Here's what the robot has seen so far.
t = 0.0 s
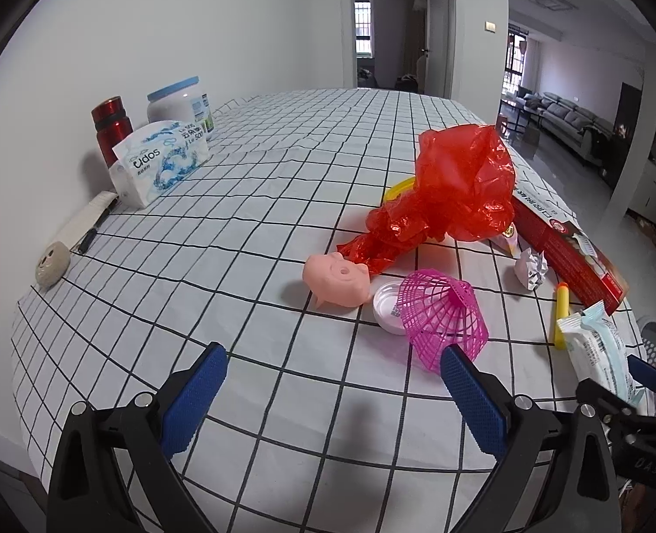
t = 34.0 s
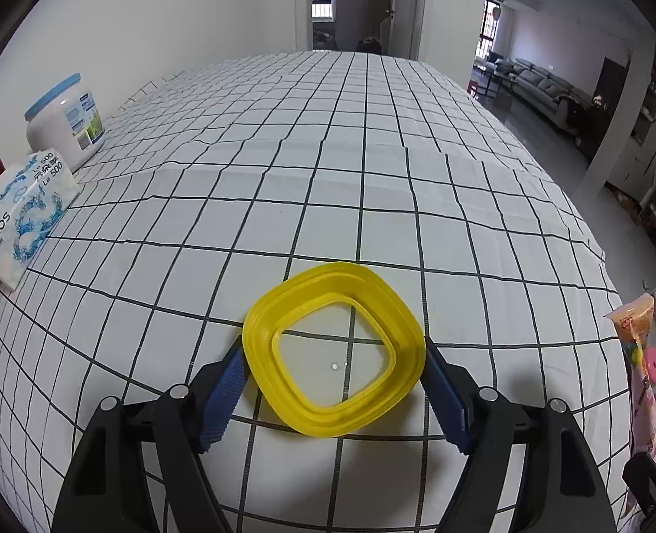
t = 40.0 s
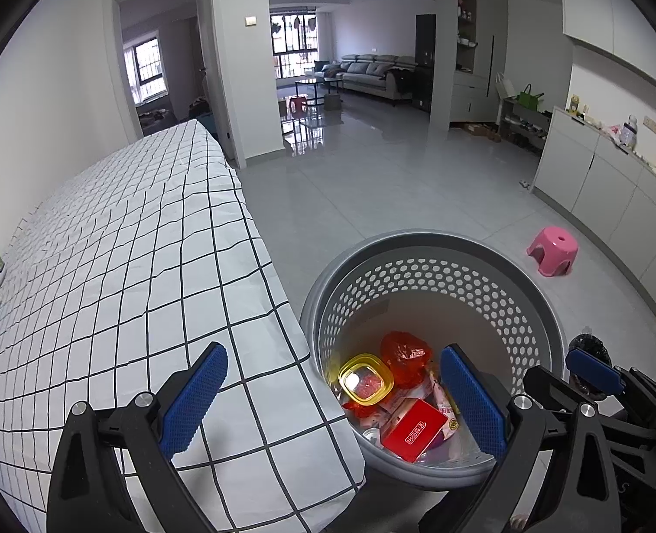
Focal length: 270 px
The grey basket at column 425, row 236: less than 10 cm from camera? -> No.
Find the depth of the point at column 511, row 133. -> About 268.2 cm.
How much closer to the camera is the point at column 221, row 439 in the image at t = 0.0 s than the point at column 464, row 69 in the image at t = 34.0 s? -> 123.3 cm.
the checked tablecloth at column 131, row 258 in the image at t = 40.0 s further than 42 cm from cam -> No.
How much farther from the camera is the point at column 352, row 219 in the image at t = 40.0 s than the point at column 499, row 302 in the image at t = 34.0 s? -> 138.1 cm.
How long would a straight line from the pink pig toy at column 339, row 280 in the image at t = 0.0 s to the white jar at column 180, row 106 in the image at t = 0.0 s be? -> About 50.1 cm.
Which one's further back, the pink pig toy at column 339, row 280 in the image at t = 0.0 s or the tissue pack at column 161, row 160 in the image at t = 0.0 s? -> The tissue pack.
